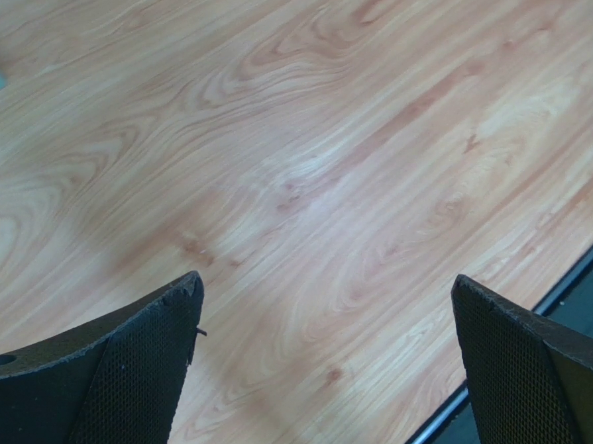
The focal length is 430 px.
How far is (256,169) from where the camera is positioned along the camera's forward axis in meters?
0.356

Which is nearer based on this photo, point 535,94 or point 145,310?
point 145,310

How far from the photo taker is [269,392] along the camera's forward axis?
37.4 cm

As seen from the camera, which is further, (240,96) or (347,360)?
(347,360)

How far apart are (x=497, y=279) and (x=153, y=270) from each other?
346 mm

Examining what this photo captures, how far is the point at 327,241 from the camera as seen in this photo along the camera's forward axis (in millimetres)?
380

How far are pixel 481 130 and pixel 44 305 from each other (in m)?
0.411

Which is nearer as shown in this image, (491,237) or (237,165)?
(237,165)

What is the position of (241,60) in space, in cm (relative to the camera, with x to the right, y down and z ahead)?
(-4.3, -12.7, 34.5)

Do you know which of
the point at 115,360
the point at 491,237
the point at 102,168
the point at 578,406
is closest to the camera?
the point at 578,406

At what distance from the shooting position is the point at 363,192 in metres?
0.388

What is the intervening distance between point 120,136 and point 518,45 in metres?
0.392

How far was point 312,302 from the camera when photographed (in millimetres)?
380

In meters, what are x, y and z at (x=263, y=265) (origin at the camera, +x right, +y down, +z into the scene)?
(-0.027, 0.036, 0.363)

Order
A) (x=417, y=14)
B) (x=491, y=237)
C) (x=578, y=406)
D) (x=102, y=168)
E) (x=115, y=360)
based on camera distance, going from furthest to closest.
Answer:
(x=491, y=237)
(x=417, y=14)
(x=102, y=168)
(x=115, y=360)
(x=578, y=406)

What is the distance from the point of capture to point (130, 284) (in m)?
0.332

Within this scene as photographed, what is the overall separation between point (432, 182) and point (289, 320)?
7.47 inches

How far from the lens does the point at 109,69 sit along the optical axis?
31.6 centimetres

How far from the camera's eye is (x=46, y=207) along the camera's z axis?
310 millimetres

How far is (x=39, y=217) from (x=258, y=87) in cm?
18.6

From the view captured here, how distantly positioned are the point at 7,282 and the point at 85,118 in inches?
4.92

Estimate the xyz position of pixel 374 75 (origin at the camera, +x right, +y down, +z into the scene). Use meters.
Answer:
(0.070, -0.131, 0.382)

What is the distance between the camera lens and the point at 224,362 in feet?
1.178
